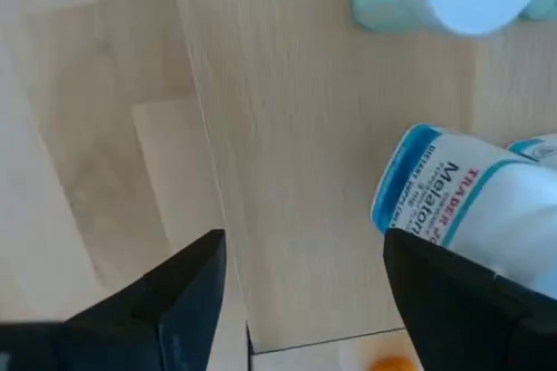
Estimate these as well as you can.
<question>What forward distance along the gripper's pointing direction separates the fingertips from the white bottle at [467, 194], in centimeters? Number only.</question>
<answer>1.2</answer>
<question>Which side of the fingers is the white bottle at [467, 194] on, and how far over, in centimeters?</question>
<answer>right by 5.3</answer>
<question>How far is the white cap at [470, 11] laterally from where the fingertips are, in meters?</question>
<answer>right by 0.035</answer>
